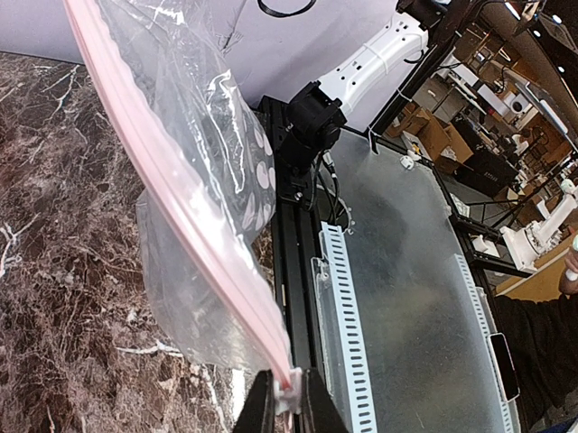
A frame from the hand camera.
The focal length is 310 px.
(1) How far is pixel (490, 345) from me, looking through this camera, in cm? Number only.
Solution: 49.7
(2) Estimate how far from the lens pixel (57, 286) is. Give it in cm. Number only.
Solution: 26.2
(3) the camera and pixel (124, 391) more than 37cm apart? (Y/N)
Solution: N
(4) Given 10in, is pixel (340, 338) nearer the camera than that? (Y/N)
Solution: N
